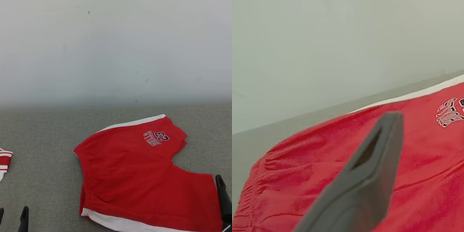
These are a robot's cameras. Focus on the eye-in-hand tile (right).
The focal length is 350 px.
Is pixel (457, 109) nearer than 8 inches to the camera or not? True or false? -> false
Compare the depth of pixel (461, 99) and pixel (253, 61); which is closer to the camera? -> pixel (461, 99)
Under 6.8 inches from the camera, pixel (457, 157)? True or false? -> false
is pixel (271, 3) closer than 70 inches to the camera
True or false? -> true
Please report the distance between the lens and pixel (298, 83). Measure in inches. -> 31.5 inches
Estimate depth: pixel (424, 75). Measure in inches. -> 26.5 inches
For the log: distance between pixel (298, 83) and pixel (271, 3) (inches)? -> 6.6 inches
